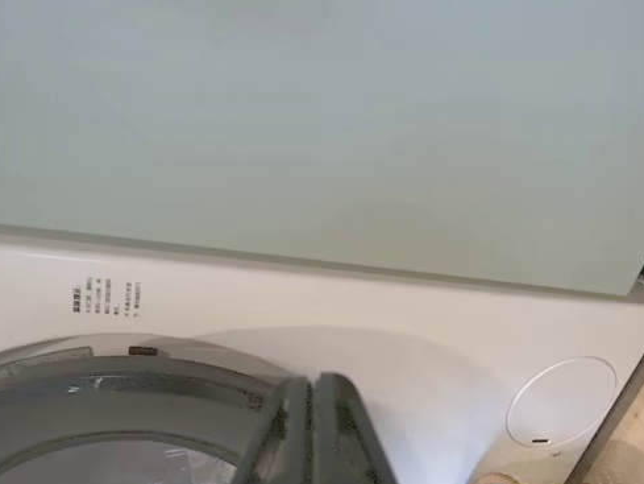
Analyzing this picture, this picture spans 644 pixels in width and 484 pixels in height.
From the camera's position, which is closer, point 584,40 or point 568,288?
point 584,40

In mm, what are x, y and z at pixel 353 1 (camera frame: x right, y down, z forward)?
(18, -138, 390)

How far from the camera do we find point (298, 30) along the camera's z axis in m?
0.391

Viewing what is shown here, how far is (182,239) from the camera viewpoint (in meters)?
0.432

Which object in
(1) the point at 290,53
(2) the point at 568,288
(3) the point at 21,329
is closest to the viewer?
(1) the point at 290,53

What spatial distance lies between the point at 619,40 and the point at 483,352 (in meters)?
0.253

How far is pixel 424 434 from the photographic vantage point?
0.567m

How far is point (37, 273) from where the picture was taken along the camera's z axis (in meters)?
0.423

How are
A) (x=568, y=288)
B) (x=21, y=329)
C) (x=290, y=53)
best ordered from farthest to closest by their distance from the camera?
(x=568, y=288)
(x=21, y=329)
(x=290, y=53)

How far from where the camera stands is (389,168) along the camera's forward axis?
0.441 metres

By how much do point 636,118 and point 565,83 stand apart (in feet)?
0.217

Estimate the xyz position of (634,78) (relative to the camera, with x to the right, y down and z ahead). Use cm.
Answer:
(21.2, -11.0, 45.0)

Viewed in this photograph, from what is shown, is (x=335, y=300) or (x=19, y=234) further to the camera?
(x=335, y=300)

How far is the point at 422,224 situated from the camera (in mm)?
466

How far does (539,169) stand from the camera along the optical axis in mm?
466

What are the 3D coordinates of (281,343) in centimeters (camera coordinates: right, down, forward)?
(-3.2, 7.9, 48.8)

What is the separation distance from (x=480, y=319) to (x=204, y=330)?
22.0 centimetres

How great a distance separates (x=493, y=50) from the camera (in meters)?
0.421

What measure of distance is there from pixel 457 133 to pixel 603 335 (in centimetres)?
24.6

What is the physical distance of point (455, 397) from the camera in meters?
0.552

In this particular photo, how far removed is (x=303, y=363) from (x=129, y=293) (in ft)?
0.476

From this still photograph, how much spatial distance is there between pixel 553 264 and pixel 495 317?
0.061 metres
